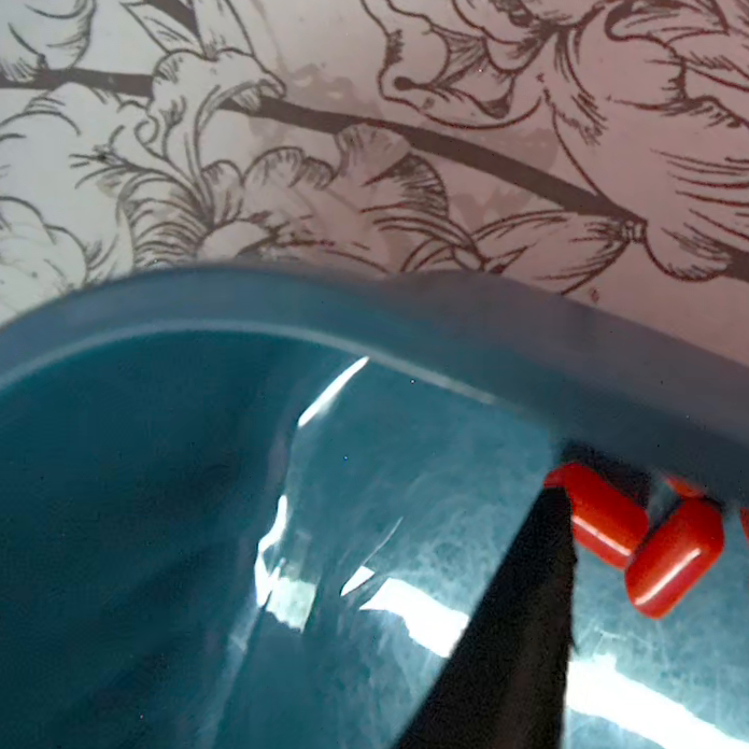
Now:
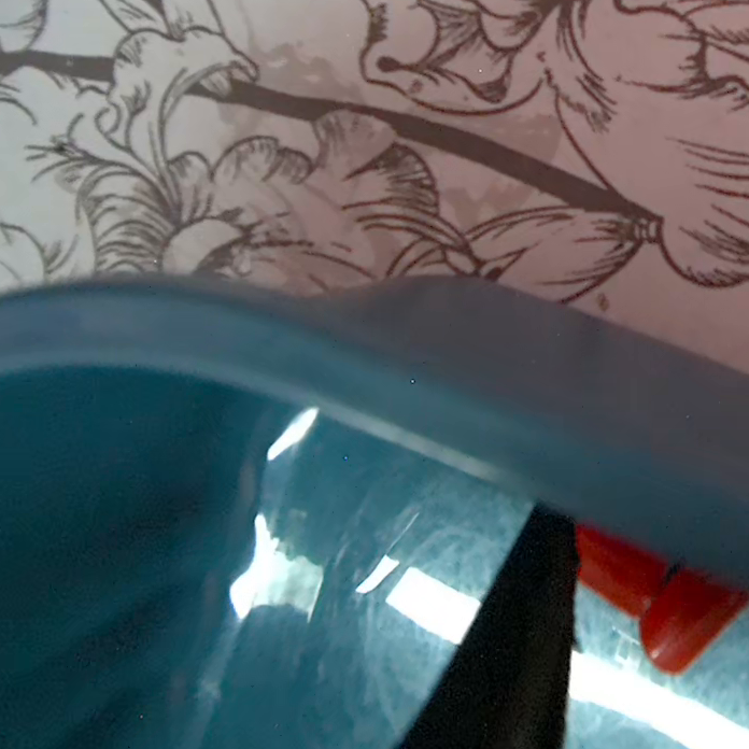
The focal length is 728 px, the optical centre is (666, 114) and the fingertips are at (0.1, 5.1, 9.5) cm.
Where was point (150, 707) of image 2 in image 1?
[187, 657]
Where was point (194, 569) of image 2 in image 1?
[229, 532]
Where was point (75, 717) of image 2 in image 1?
[124, 662]
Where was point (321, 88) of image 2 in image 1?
[342, 104]
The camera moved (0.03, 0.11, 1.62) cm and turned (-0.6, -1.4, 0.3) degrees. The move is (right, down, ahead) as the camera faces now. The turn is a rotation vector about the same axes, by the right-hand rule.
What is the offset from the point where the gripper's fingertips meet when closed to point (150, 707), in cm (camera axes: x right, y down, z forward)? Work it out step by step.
Same point in image 1: (187, 657)
Lens distortion: small
With the camera's turn undone = (187, 657) rotated by (0.6, 1.4, -0.3) degrees = (218, 639)
Parallax in x = 218 − 150 = 68 px
Pixels from centre = 218 − 666 = -448 px
Depth = (focal length × move right − pixels from centre × move ahead) / parallax = (728 × 0.03 − (-448) × 1.62) / 68 = (21.84 − (-725.76)) / 68 = 747.6 / 68 = 11.0 cm
Right of the camera ≈ -7.8 cm
Down from the camera ≈ 8.4 cm
Offset = (right, down, depth) − fingertips = (-7.8, 8.4, 11.0) − (0.1, 5.1, 9.5) = (-7.9, 3.3, 1.5) cm
Would the fingertips close on that exact spot? no
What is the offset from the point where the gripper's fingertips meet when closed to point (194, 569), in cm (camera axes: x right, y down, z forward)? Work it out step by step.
Same point in image 1: (229, 532)
Lens distortion: small
With the camera's turn undone = (229, 532) rotated by (0.6, 1.4, -0.3) degrees = (257, 518)
Parallax in x = 257 − 194 = 63 px
Pixels from centre = 257 − 666 = -409 px
Depth = (focal length × move right − pixels from centre × move ahead) / parallax = (728 × 0.03 − (-409) × 1.62) / 63 = (21.84 − (-662.58)) / 63 = 684.42 / 63 = 10.9 cm
Right of the camera ≈ -7.1 cm
Down from the camera ≈ 6.4 cm
Offset = (right, down, depth) − fingertips = (-7.1, 6.4, 10.9) − (0.1, 5.1, 9.5) = (-7.2, 1.3, 1.4) cm
Would the fingertips close on that exact spot? no
